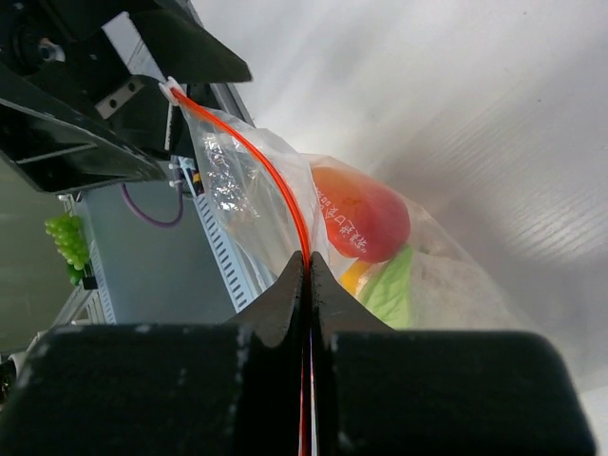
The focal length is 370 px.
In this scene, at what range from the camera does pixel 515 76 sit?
274 mm

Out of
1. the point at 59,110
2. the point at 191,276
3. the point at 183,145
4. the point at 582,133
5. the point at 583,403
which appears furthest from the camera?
the point at 191,276

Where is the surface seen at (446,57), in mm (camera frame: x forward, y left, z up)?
(310, -116, 145)

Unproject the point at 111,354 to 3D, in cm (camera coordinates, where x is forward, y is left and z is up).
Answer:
(3.3, 1.8, -1.1)

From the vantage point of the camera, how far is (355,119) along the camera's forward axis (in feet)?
1.208

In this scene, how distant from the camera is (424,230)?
1.043 feet

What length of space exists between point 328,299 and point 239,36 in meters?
0.482

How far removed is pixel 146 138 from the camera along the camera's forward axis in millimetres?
409

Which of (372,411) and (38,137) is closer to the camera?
(372,411)

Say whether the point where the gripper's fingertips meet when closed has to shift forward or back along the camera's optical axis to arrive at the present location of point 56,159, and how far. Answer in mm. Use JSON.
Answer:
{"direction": "forward", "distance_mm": 58}

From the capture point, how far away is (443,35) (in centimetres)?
31.2

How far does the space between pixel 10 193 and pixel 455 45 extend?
5.906 ft

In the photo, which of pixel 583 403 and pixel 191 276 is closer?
pixel 583 403

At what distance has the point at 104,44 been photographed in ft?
0.841

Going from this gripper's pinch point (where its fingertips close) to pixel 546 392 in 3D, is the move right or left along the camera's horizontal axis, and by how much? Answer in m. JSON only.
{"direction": "right", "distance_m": 0.021}

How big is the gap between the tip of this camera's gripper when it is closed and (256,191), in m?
0.048

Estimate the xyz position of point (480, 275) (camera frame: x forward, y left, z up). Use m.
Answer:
(0.287, -0.134, -0.035)

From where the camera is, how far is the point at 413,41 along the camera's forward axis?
32.9cm

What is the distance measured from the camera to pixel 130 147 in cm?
18.7

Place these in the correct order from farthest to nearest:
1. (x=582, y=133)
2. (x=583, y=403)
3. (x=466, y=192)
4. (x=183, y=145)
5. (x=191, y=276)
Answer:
1. (x=191, y=276)
2. (x=183, y=145)
3. (x=466, y=192)
4. (x=582, y=133)
5. (x=583, y=403)

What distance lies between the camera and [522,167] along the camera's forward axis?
27.0 cm

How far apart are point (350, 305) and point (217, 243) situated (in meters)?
0.427

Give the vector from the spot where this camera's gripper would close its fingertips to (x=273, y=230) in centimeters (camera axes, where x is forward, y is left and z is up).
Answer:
(2.0, 1.5, 1.7)

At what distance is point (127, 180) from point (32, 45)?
0.102m

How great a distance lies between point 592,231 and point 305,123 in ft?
0.921

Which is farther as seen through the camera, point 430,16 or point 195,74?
point 430,16

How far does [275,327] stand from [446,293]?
0.813ft
